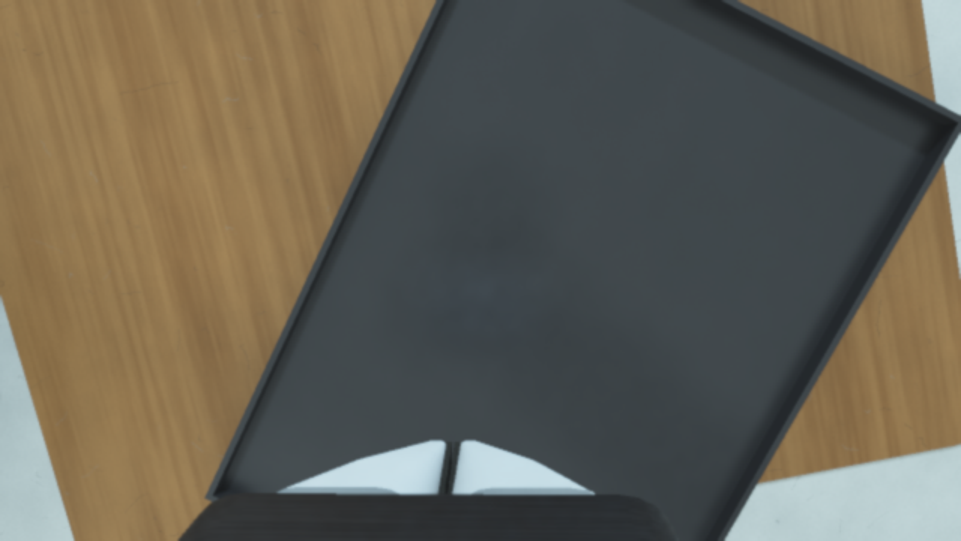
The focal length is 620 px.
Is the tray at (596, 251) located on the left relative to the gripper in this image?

no

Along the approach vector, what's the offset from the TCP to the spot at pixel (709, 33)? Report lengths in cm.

9.0 cm

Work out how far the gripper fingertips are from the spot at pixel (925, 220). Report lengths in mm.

199 mm

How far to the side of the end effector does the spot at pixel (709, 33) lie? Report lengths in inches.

right 3.4 in

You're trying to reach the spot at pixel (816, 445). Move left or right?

right

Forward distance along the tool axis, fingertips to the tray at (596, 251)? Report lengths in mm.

85 mm

